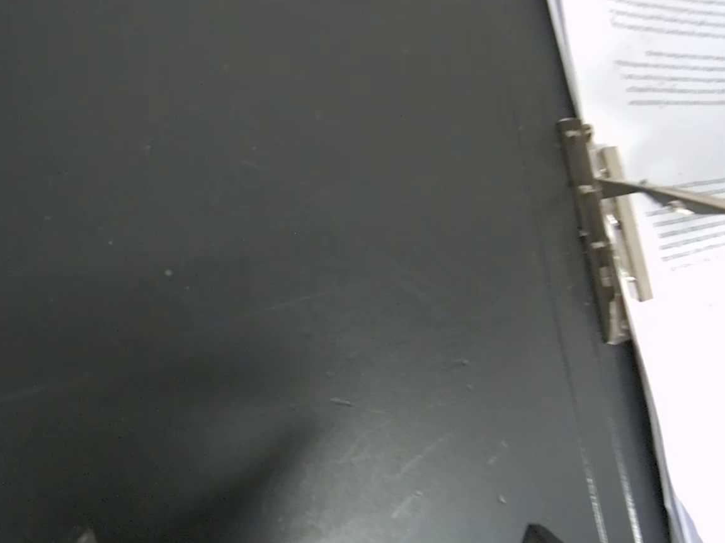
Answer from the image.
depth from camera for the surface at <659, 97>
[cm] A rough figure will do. 26 centimetres
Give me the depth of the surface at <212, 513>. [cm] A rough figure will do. 11 centimetres
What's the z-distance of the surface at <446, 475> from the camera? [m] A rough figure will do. 0.15 metres
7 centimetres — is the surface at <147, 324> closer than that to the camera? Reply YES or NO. NO
